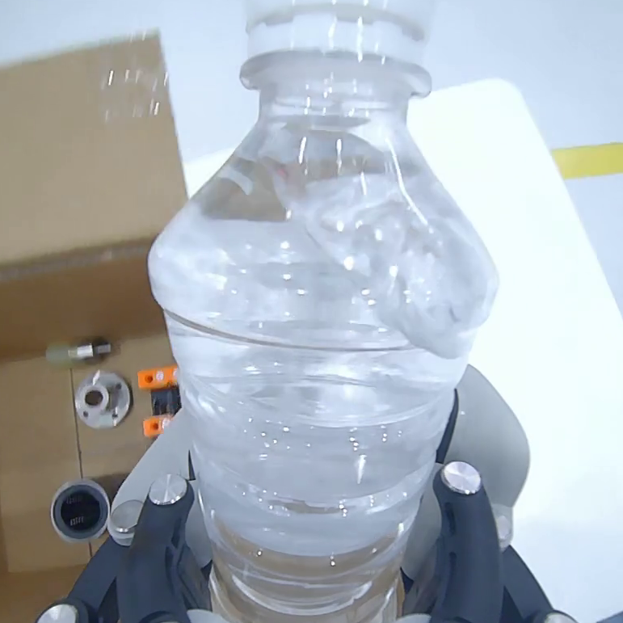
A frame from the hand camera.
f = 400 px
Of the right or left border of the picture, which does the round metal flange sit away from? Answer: right
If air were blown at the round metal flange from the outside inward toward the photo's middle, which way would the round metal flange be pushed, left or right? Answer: right
